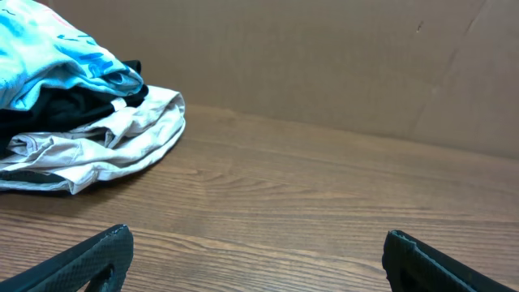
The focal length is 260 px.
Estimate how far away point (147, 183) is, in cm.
35.6
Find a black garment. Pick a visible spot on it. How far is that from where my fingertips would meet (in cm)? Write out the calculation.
Where the fingertips would meet: at (257, 239), depth ≈ 9.5 cm
Black garment: at (66, 109), depth ≈ 28.2 cm
Ahead = object depth - fingertip depth = 28.2 - 9.5 = 18.7 cm
Right of the fingertips ≈ -20.9 cm
Down from the fingertips ≈ -7.4 cm
Distance = sqrt(ahead^2 + right^2 + down^2) = sqrt(18.7^2 + (-20.9)^2 + (-7.4)^2) = 29.0 cm
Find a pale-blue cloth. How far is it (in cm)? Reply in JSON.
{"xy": [53, 57], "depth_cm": 26.7}
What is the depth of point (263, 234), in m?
0.316
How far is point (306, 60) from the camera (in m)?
0.547
